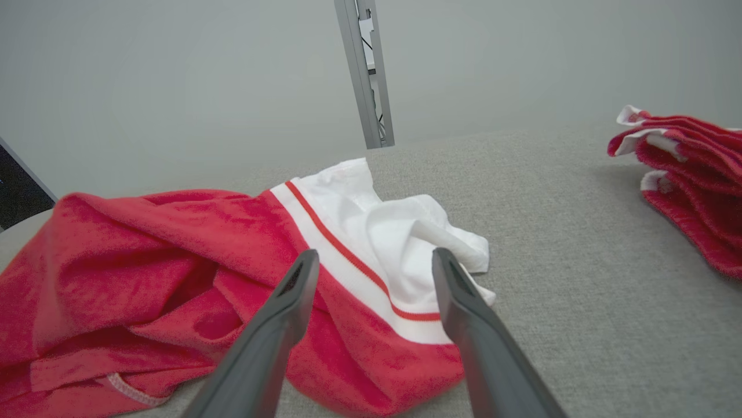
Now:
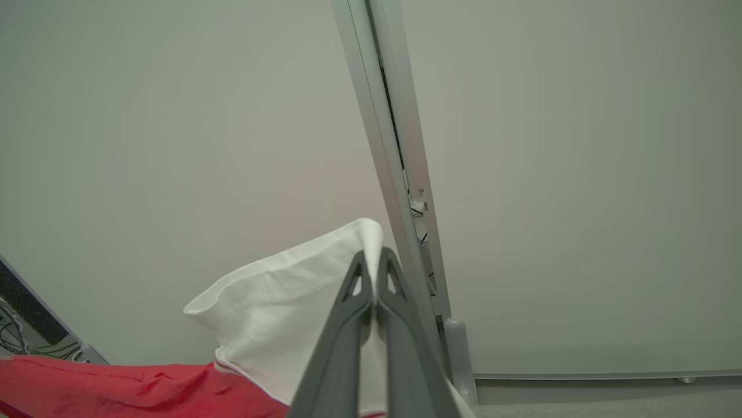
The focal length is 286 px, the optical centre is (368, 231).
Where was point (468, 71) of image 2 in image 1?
out of view
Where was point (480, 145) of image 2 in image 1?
out of view
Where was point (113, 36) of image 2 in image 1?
out of view
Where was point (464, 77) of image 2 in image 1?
out of view
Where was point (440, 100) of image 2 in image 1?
out of view
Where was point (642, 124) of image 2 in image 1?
out of view
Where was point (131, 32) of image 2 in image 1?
out of view
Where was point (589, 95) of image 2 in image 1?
out of view
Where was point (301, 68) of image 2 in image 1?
out of view
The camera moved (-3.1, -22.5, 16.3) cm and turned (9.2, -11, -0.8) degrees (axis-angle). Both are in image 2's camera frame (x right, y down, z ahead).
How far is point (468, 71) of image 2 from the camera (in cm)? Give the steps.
Match in image 1: out of view, so can't triangulate
Depth ≈ 27.1 cm
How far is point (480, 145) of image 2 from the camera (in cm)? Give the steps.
Match in image 1: out of view, so can't triangulate
Depth ≈ 31.0 cm
